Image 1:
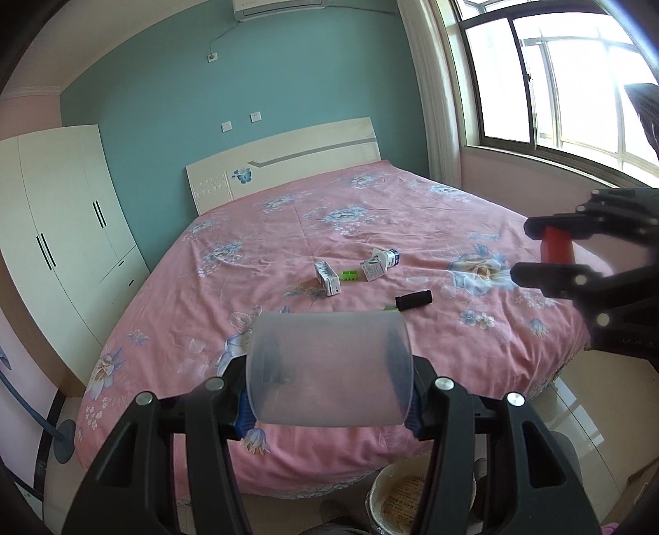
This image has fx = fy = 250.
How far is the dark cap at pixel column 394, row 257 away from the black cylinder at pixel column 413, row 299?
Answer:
Just about 19 centimetres.
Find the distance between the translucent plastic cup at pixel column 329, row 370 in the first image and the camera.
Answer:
It's 8 centimetres away.
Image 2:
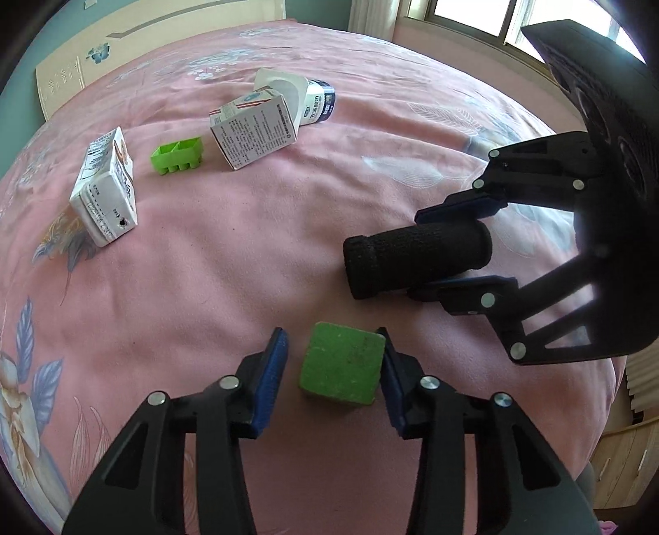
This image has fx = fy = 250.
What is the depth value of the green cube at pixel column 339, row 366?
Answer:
Somewhere near 9 centimetres.
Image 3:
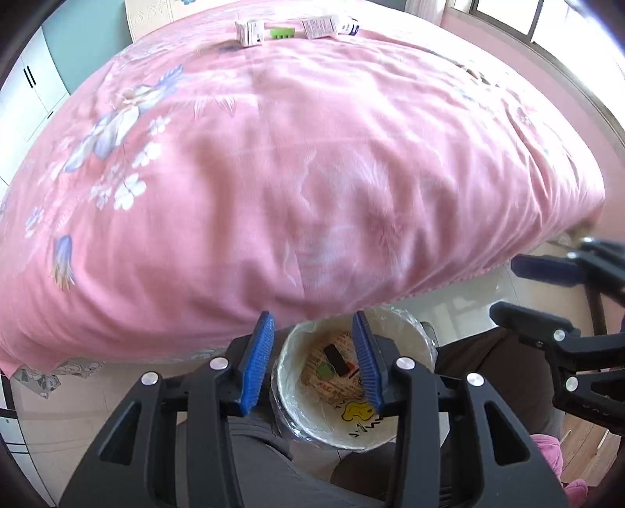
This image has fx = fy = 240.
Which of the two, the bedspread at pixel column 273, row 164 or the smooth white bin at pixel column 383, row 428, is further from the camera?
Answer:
The smooth white bin sits farther back.
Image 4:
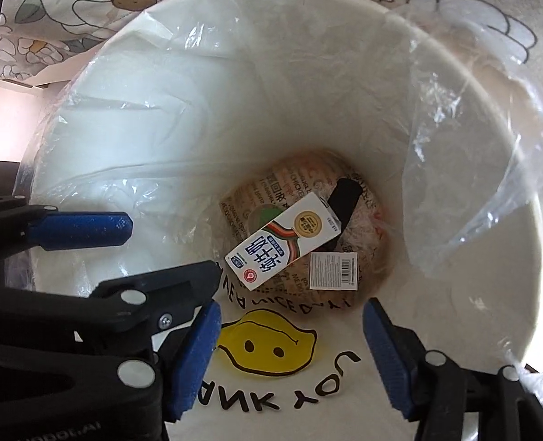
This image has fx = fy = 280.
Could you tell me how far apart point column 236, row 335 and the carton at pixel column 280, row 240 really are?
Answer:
10 centimetres
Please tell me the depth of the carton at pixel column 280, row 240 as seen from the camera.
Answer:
Estimated at 28 centimetres.
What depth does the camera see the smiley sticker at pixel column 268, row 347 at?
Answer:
The camera is 23 centimetres from the smiley sticker at pixel column 268, row 347.
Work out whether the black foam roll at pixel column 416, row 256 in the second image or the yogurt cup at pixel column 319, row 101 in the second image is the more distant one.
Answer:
My answer is the yogurt cup.
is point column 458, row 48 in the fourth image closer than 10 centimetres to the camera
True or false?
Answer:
true
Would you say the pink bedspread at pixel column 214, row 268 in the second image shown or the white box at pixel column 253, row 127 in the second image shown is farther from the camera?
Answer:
That would be the white box.
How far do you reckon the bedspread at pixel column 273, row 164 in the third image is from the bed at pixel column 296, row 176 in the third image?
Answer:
It comes to 2 centimetres.
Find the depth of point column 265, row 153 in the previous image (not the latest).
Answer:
Approximately 15 centimetres.
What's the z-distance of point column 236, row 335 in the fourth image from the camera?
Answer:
It's roughly 24 centimetres from the lens.
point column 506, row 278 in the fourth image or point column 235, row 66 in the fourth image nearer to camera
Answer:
Point column 506, row 278 in the fourth image, I think.
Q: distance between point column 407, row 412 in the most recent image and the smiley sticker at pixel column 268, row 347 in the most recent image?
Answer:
That's roughly 19 centimetres.
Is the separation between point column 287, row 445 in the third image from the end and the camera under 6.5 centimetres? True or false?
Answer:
false
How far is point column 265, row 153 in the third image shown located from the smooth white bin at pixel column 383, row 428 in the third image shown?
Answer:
The distance is about 43 centimetres.
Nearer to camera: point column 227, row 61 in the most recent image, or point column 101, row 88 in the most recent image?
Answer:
Point column 101, row 88 in the most recent image is nearer the lens.
